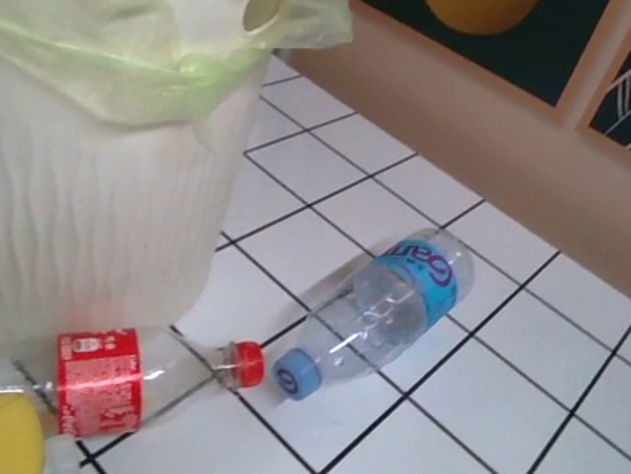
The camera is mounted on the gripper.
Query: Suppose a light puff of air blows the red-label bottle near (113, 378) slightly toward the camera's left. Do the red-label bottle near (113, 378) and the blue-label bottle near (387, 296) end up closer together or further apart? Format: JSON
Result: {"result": "further apart"}
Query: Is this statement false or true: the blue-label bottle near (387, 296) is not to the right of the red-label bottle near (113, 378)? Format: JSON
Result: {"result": "false"}
